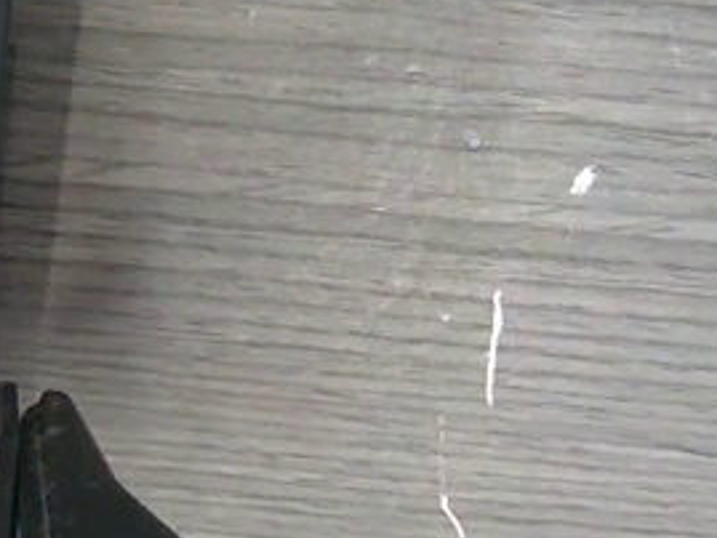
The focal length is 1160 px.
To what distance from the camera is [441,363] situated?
16.5 cm

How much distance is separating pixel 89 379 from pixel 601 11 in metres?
0.079

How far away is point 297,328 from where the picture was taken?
15.9cm

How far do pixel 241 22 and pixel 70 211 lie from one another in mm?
32

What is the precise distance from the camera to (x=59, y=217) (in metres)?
0.147

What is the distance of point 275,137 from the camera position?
0.149 m

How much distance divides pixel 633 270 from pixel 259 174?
0.050 m

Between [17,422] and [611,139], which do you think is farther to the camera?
[611,139]

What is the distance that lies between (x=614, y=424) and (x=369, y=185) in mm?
49

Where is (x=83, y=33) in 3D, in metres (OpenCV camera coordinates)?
(-0.034, -0.029, 0.140)

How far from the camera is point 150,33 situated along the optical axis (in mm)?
141

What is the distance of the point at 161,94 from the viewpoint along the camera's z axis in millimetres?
144

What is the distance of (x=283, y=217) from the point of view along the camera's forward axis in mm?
153

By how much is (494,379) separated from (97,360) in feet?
0.177

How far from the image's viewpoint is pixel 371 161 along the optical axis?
0.153 metres

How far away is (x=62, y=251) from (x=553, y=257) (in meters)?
0.064

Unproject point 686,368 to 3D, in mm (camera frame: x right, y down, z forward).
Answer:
(42, 13, 171)

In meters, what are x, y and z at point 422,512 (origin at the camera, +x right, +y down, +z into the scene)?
(0.008, 0.035, 0.173)

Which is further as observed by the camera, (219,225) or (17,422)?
(219,225)

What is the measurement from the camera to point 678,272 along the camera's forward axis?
166mm
